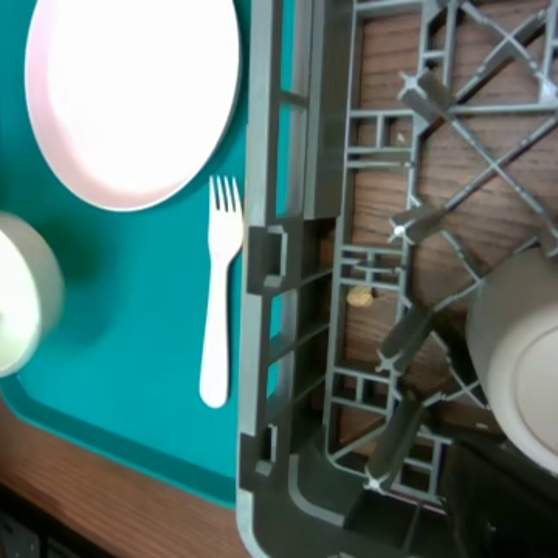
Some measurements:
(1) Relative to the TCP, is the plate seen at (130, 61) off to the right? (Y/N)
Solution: N.
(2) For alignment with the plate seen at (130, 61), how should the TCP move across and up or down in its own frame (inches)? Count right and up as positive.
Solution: (-2.3, 2.5)
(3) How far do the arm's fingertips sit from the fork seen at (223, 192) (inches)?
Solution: 9.7
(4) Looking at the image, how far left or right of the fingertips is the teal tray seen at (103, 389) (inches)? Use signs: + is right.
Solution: -3.6
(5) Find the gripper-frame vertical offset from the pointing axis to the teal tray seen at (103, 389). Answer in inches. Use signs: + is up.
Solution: -7.5
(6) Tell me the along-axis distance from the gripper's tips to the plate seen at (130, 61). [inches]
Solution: 12.0
